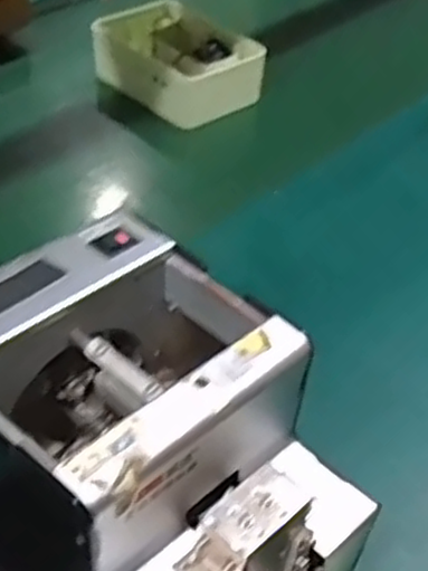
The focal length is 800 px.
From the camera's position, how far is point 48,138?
748 millimetres

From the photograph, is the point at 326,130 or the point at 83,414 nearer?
the point at 83,414

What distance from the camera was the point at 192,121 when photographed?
78.0 cm

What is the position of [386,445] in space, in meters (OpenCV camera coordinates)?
(0.107, 0.099, 0.484)

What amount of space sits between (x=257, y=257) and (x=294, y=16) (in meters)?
0.636

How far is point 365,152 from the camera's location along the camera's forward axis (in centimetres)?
72.8

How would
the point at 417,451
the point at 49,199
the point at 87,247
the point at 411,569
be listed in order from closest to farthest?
the point at 87,247, the point at 411,569, the point at 417,451, the point at 49,199

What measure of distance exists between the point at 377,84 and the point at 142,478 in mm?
1075

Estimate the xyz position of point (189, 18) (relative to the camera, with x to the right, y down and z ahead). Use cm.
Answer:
(-2.2, -25.8, 84.7)

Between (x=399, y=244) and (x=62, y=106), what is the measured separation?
0.346 metres

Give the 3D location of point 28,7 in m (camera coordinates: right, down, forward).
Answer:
(-0.177, -0.263, 0.845)

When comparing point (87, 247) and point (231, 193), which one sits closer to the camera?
point (87, 247)

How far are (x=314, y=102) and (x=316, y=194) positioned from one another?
51.9cm

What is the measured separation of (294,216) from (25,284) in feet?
1.155

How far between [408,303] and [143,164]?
0.993 feet

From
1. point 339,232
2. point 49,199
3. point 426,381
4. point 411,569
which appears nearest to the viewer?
point 411,569

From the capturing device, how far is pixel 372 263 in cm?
62.1

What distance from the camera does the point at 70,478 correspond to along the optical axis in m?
0.277

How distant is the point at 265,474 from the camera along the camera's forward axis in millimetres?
337

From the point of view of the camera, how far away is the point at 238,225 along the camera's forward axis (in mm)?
659

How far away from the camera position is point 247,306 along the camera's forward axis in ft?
1.181

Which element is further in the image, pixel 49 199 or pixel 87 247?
pixel 49 199

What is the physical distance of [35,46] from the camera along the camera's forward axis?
869 mm
